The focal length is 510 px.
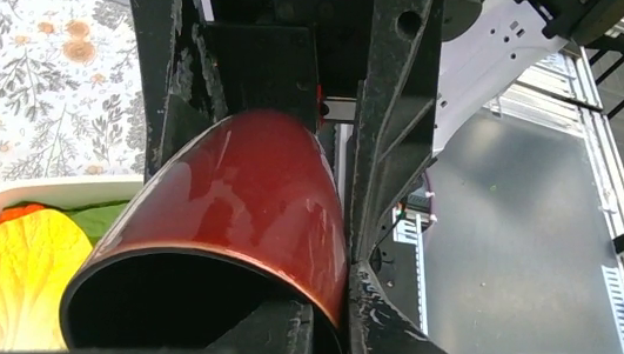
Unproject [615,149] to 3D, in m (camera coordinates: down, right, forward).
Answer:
(-0.055, 0.610, 0.983)

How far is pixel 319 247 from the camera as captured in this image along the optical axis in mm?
121

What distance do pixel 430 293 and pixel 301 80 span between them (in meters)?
0.539

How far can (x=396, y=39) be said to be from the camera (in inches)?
5.97

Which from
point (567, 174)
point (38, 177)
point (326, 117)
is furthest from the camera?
point (567, 174)

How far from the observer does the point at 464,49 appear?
503mm

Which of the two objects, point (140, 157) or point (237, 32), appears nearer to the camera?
point (237, 32)

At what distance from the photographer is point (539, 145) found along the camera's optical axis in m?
0.917

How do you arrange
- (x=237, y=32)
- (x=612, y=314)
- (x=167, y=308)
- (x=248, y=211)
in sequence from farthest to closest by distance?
(x=612, y=314) → (x=237, y=32) → (x=167, y=308) → (x=248, y=211)

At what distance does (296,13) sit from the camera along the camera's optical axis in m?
0.188

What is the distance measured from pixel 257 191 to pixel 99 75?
2.121ft

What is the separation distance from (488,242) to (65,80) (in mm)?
634

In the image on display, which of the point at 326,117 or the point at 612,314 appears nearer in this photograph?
the point at 326,117

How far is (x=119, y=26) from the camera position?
75.5cm

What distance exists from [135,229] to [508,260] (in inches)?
28.65

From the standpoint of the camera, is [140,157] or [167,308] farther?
[140,157]

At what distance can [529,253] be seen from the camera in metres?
0.766

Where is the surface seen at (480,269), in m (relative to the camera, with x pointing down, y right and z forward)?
(0.136, 0.246, 0.720)

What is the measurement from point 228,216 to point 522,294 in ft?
2.324

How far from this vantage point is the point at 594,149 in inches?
37.78

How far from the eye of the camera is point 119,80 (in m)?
0.702

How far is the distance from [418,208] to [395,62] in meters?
0.606

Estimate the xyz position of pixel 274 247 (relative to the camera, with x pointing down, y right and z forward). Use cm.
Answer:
(1.5, -0.8, 11.0)
